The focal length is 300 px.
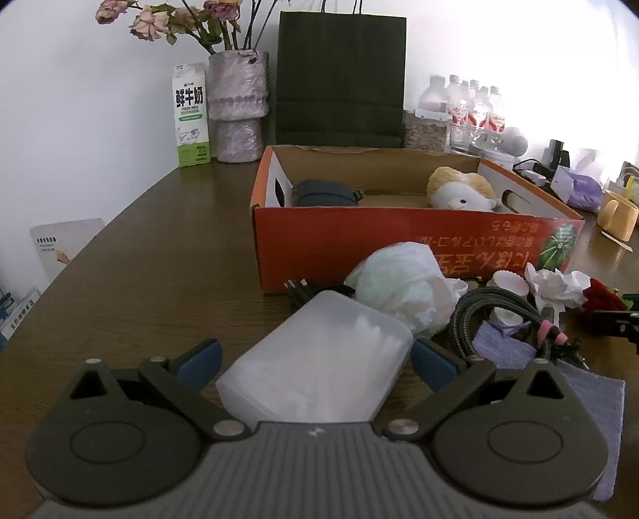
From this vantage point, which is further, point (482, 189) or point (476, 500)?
point (482, 189)

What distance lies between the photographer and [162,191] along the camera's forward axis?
0.448 metres

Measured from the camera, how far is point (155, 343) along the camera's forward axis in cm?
18.7

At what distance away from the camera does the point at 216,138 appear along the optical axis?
0.586m

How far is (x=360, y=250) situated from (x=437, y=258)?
0.065m

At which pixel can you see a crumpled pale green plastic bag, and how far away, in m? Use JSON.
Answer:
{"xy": [403, 288], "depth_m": 0.153}

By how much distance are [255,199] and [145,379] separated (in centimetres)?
14.9

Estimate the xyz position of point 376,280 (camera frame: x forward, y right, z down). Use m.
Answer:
(0.161, 0.032, 0.007)

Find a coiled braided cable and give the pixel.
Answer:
(463, 324)

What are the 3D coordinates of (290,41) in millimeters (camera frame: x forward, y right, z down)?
(457, -51, -437)

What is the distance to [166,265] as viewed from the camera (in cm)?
26.8

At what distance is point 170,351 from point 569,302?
0.345 metres

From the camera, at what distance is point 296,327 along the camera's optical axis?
0.465ft

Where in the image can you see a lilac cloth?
[591,395]

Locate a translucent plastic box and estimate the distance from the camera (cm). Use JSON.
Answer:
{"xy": [320, 367], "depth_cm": 12.2}

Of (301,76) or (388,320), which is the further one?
(301,76)

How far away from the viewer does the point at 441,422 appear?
0.199ft

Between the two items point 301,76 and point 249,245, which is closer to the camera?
point 249,245

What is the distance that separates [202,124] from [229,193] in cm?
25.3

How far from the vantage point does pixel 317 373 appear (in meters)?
0.120

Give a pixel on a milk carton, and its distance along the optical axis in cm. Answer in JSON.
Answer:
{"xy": [191, 120], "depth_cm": 53.9}

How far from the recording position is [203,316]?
8.35 inches
